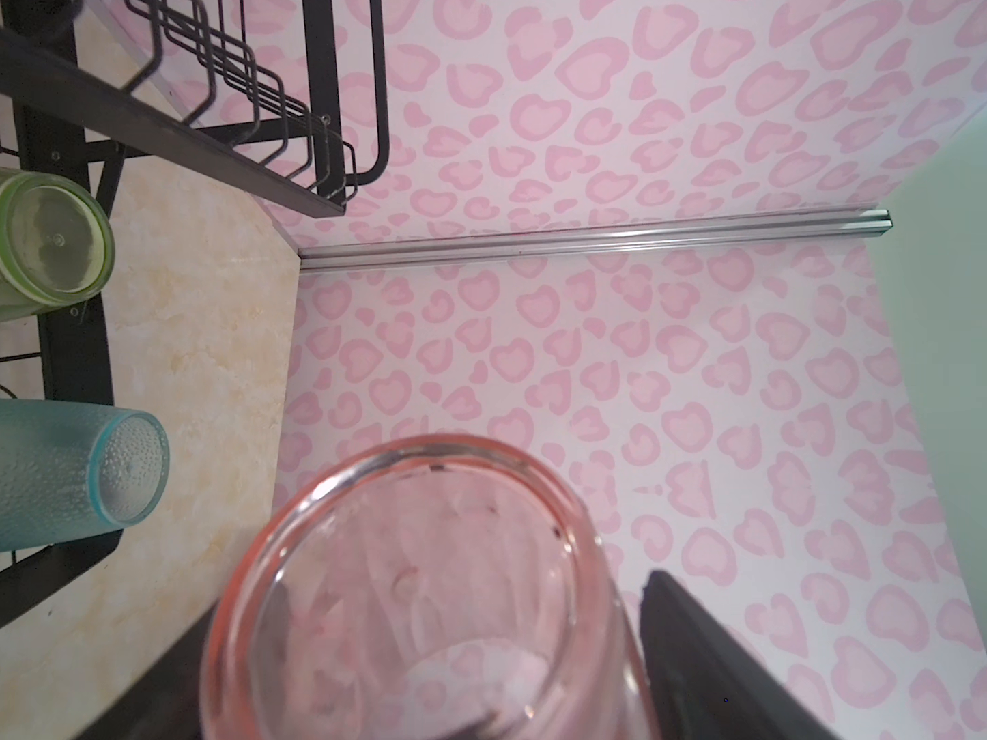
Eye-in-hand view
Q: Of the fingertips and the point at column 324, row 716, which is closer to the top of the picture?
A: the fingertips
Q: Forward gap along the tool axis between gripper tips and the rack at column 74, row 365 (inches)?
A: 8.2
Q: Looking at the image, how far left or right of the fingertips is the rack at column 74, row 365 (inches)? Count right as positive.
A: -10.2
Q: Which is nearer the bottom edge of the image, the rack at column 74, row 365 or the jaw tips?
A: the jaw tips
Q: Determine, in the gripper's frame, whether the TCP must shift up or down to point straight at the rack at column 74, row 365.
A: down
